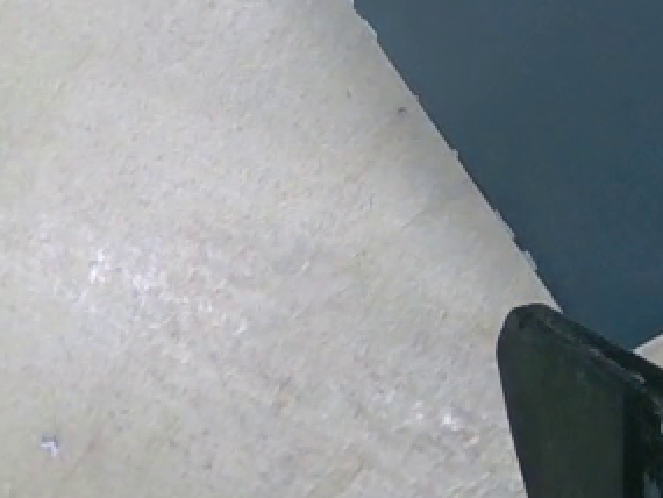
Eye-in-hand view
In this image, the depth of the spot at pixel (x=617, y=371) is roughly 116mm.
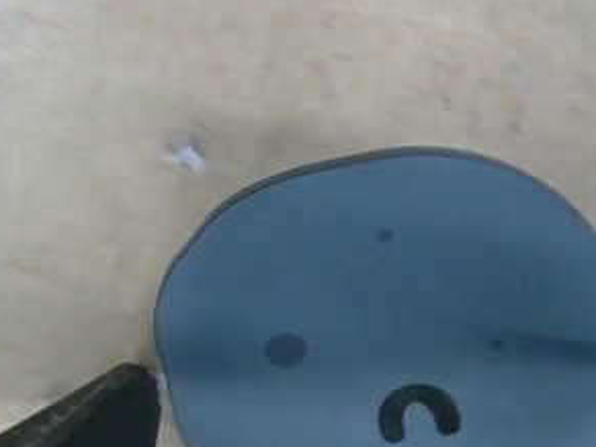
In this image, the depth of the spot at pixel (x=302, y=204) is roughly 138mm.
